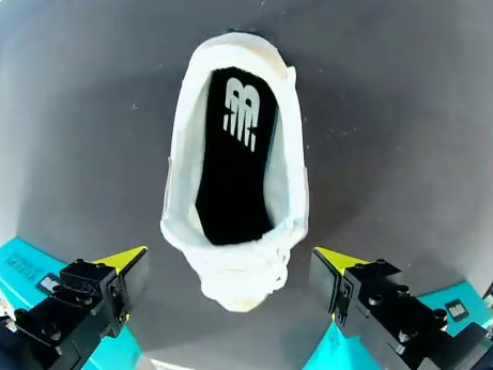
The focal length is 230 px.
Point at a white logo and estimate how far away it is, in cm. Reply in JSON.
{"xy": [241, 98], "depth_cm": 17.8}
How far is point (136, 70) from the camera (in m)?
0.226
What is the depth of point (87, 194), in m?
0.284
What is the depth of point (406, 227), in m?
0.229
